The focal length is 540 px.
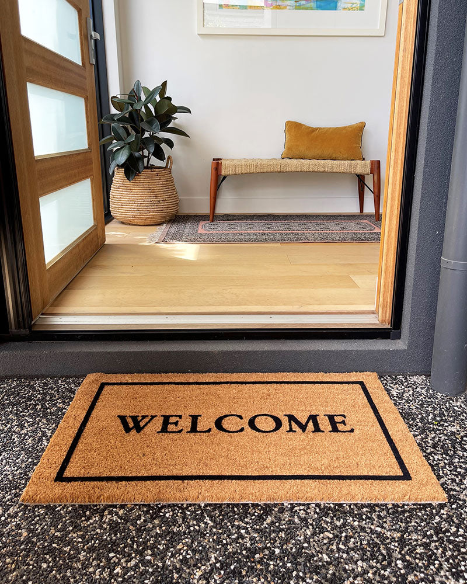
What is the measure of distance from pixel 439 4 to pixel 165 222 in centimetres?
254

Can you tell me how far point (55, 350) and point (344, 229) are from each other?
2.28m

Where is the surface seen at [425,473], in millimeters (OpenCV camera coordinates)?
(427, 405, 1203)

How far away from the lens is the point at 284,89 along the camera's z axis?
3.93m

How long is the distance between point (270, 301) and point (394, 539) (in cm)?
110

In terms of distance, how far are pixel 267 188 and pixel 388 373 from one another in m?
2.65

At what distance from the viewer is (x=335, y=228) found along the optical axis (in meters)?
3.50

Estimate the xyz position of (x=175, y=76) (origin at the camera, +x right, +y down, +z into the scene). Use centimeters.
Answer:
(-42, -155, 388)

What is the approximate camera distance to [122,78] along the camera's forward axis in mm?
3816

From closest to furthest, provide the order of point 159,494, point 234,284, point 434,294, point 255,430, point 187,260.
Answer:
point 159,494 < point 255,430 < point 434,294 < point 234,284 < point 187,260

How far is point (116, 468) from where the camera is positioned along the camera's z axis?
4.01ft

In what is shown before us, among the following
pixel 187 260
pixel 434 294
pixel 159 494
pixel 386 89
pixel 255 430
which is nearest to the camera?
pixel 159 494

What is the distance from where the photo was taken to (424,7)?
146 centimetres

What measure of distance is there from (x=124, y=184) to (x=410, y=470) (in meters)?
2.79

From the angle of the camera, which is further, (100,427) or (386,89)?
(386,89)

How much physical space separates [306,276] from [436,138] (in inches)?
39.1

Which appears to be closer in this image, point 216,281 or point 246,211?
point 216,281

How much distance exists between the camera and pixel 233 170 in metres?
3.61

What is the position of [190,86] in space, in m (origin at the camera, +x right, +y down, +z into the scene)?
(-0.31, -1.49, 3.90)

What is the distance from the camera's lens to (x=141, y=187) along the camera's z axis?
11.4ft

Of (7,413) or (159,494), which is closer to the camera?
(159,494)

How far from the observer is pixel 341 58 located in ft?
12.7

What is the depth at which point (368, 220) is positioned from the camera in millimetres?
3818
